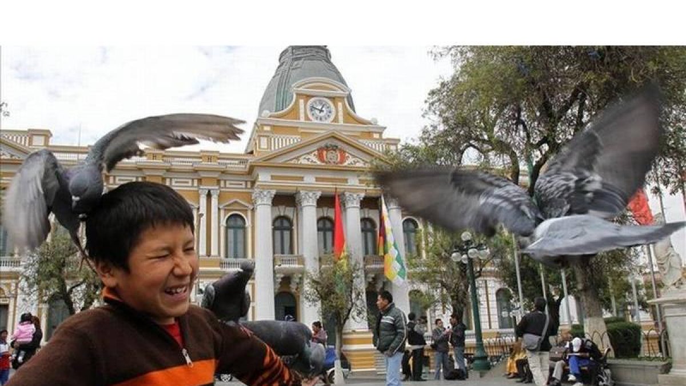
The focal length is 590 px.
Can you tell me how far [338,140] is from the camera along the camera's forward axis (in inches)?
827

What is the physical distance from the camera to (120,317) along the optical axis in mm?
1202

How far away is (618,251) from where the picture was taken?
9.69m

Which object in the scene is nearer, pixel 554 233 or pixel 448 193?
pixel 554 233

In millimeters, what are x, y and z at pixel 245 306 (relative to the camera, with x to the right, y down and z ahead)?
(-431, 504, 2633)

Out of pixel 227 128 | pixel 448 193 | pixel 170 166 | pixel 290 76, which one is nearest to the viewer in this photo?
pixel 227 128

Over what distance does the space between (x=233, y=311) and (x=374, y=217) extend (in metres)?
20.8

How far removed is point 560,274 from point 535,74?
13.1 metres

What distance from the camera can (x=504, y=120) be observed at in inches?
366

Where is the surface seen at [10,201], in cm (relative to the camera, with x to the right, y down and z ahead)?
(-83, 2, 149)

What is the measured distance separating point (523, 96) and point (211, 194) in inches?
618

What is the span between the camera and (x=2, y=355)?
7461mm

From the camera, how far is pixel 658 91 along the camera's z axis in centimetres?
238

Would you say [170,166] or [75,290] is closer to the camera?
[75,290]

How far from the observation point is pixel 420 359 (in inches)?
421

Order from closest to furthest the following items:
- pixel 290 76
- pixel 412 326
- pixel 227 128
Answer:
pixel 227 128 → pixel 412 326 → pixel 290 76

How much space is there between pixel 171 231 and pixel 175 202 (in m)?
0.07

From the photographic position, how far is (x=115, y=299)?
48.3 inches

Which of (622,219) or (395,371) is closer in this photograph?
(395,371)

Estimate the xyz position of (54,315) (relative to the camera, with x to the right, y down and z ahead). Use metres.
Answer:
(-8.96, 3.80, 18.48)

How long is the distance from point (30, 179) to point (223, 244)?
21.2m

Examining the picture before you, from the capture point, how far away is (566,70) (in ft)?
27.6

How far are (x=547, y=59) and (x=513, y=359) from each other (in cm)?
575
